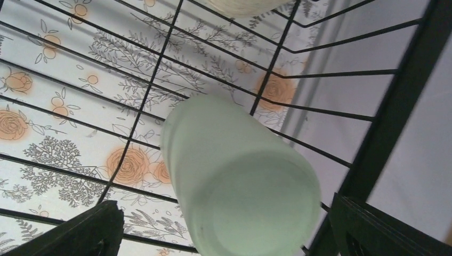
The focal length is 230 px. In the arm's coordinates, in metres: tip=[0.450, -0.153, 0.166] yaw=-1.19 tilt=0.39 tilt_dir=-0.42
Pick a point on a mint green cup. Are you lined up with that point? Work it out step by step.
Mint green cup: pixel (240, 181)
Where the gripper would land: (231, 211)
Gap right in the image ≈ 0.004 m
Gap up in the image ≈ 0.012 m
Image right, in the arm's axes = (cos(yaw), sin(yaw)) = (cos(-1.19), sin(-1.19)) = (0.372, -0.928)
Image up, in the arm's axes = (-sin(yaw), cos(yaw)) = (0.928, 0.372)
Move = gap right · image right + gap up · image up = 0.004 · (0.372, -0.928) + 0.012 · (0.928, 0.372) = (0.013, 0.001) m
New position = tip + move = (0.450, -0.153) + (0.013, 0.001) = (0.463, -0.152) m
Distance to move = √(0.013² + 0.001²) = 0.013 m
Lined up (within 0.02 m)? 0.013 < 0.02, so yes
